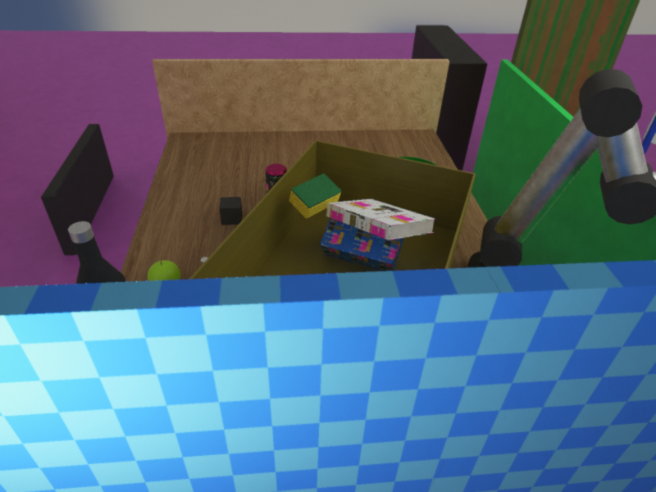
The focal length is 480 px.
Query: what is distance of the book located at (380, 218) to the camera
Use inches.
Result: It's roughly 38.3 in from the lens.
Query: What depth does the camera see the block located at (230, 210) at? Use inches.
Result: Around 46.9 in.
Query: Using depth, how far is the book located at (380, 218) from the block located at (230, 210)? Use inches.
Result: Estimated: 16.1 in.
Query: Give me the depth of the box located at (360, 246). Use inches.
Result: 41.7 in.
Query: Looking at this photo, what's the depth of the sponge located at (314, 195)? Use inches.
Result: The camera is 41.3 in from the sponge located at (314, 195).
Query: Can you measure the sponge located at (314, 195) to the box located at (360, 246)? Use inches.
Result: My estimate is 5.9 in.
